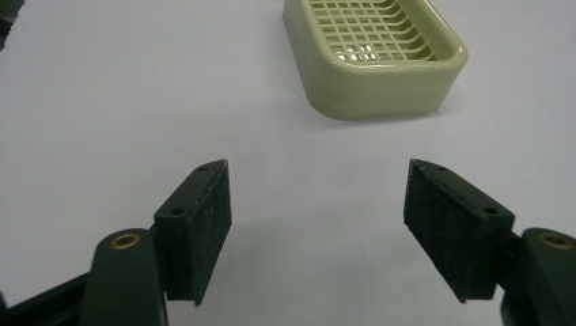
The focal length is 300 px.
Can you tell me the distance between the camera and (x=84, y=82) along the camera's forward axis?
0.17 meters

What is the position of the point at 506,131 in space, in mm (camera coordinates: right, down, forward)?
(128, -18, 171)

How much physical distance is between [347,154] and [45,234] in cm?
13.7

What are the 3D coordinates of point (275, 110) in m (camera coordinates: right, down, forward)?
(-0.006, -0.029, 0.165)

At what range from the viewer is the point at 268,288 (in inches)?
4.42

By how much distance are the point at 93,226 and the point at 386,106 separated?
153 mm

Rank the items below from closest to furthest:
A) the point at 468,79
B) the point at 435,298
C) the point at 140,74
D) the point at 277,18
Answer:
the point at 435,298 < the point at 140,74 < the point at 468,79 < the point at 277,18

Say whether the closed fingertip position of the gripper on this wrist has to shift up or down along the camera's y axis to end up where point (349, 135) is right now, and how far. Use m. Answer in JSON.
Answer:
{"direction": "up", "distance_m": 0.021}

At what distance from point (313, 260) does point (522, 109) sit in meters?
0.17

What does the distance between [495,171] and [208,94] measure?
161 mm

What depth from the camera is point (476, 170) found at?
0.15 meters

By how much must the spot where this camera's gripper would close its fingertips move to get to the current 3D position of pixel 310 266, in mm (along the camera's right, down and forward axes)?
(-1, 35, 6)

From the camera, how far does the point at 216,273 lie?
0.374 feet

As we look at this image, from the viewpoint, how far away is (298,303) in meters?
0.11

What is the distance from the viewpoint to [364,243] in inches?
4.95

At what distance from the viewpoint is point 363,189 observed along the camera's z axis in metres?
0.14

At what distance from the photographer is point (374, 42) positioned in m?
0.18

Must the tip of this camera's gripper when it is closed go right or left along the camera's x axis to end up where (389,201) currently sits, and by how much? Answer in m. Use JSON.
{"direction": "right", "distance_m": 0.038}

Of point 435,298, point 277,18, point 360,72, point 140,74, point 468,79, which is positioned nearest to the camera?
point 435,298

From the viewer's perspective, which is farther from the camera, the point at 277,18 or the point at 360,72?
the point at 277,18

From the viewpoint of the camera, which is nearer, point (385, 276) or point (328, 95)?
point (385, 276)

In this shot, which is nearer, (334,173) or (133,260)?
(133,260)

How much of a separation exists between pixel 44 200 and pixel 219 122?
0.08m

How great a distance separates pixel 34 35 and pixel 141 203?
0.15 m

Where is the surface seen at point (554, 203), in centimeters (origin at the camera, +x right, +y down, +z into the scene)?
(13.4, 2.0, 14.5)

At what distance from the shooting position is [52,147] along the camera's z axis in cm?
14.0

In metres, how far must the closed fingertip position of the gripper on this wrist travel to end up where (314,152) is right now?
0.04
